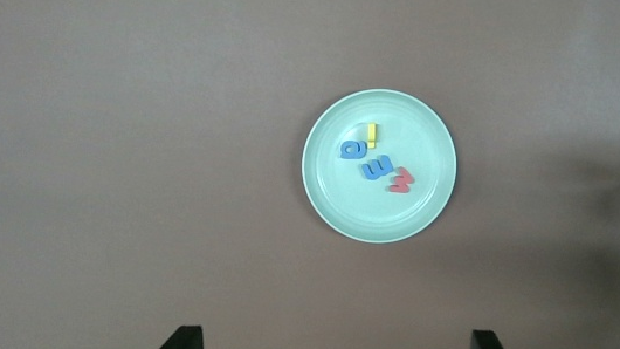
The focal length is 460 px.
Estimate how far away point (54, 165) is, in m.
0.601
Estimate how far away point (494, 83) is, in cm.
60.3
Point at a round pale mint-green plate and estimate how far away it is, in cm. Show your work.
Position in the image: (358, 207)
Endpoints: (379, 89), (379, 243)
Apparent size = 243 − 89 = 154 px
Actual size ≈ 20.0 cm
Distance = focal length × actual size / apparent size = 460 × 20.0 / 154 = 59.7 cm
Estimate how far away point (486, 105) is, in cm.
60.7
